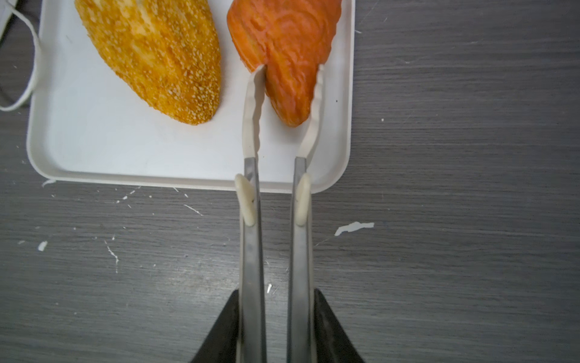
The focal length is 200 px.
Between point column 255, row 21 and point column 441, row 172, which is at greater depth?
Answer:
Point column 441, row 172
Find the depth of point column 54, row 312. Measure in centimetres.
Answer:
20.1 centimeters
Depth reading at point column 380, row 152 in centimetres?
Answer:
17.8 centimeters
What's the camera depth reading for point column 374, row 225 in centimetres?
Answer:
17.5 centimeters
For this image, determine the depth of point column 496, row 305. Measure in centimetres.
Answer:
16.3 centimeters
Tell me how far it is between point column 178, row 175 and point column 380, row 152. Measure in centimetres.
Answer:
18.7 centimeters
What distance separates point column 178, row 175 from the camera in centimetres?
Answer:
19.3 centimeters
